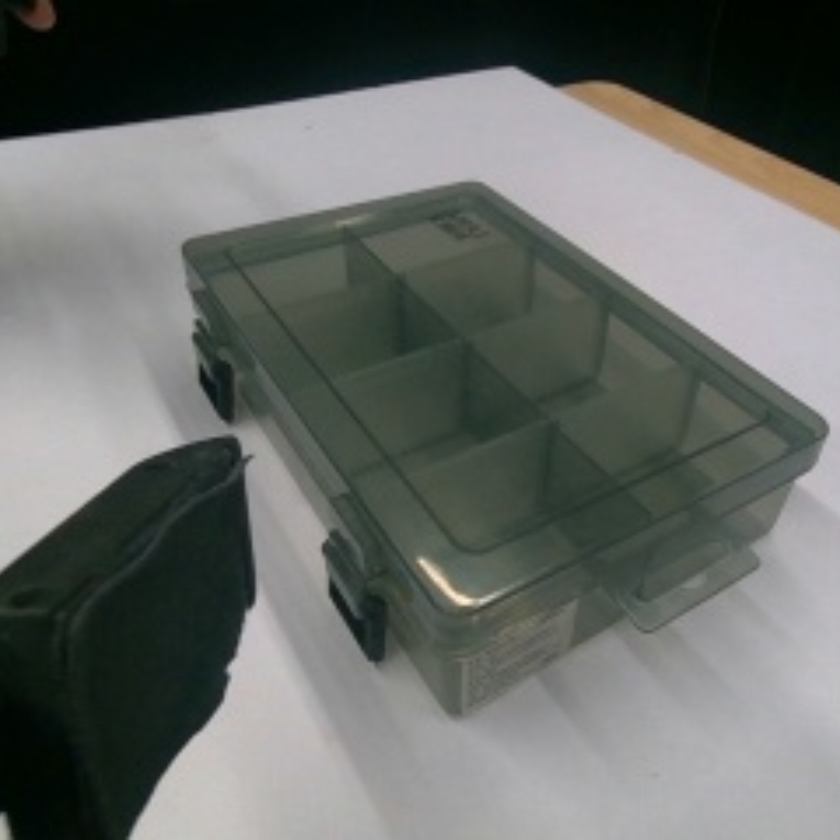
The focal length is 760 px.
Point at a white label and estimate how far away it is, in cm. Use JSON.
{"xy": [533, 638], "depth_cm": 19.5}
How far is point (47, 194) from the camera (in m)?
0.42
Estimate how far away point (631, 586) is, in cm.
19.1
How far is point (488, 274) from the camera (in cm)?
30.9
